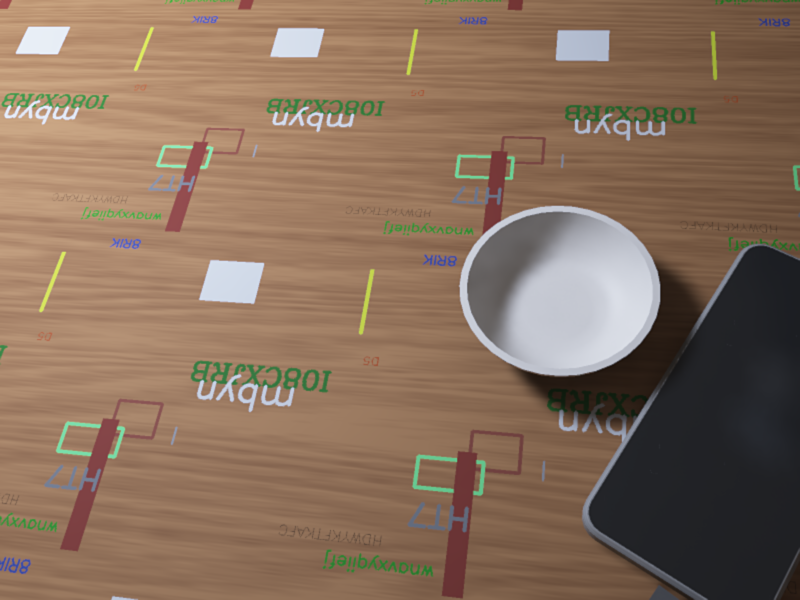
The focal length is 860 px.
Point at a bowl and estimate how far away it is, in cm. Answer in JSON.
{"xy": [559, 291], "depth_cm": 37.5}
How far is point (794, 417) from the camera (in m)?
0.330
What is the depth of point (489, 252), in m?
0.374
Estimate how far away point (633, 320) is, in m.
0.355
